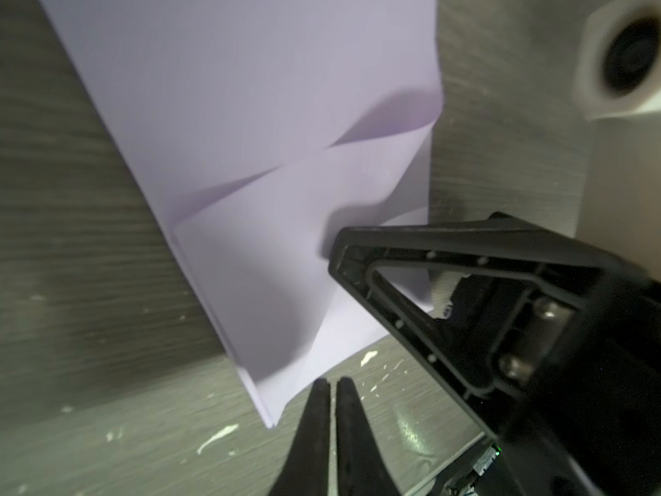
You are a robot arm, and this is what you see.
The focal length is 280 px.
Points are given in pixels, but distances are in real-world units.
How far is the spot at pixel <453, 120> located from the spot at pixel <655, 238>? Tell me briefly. ~74 millimeters
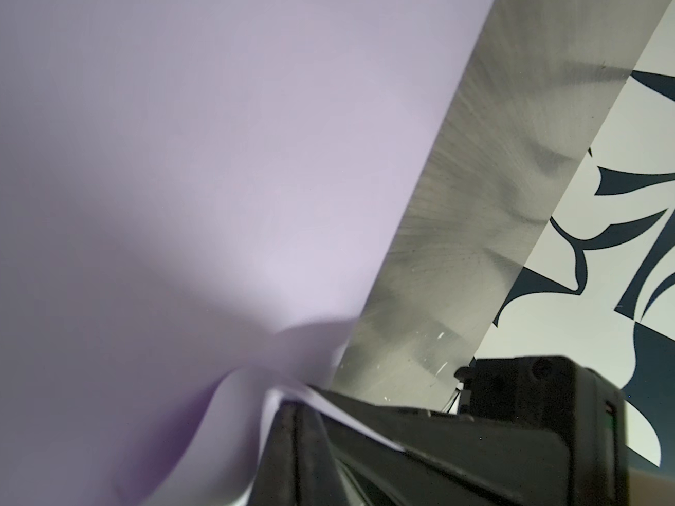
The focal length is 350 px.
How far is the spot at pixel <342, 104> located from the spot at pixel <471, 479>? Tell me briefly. ~99 millimeters
